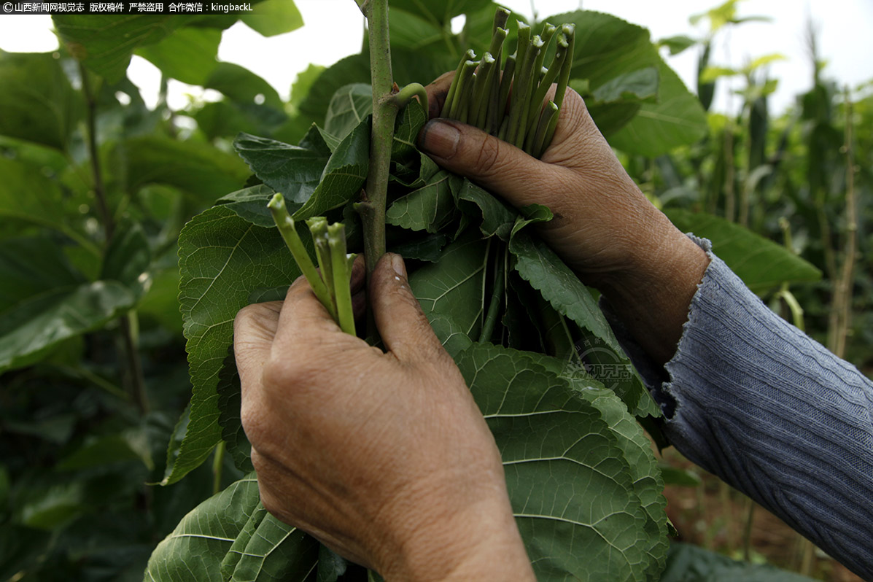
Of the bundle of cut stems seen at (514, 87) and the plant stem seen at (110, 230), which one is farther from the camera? plant stem
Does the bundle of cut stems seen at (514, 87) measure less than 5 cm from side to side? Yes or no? no
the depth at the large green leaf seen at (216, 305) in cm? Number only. 43.2
